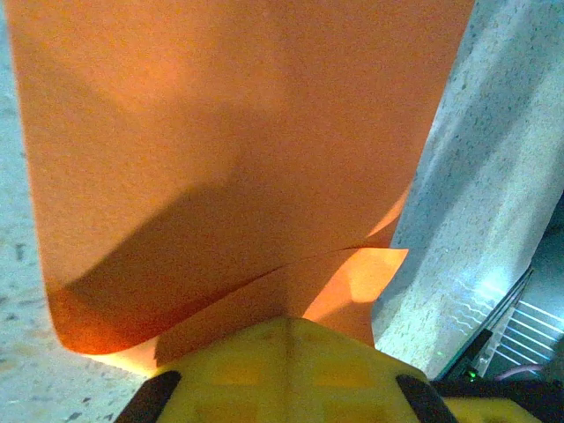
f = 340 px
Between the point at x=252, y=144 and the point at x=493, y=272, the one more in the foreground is the point at x=252, y=144.
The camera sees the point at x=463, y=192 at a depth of 16 cm.
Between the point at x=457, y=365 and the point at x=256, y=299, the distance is 35 cm.
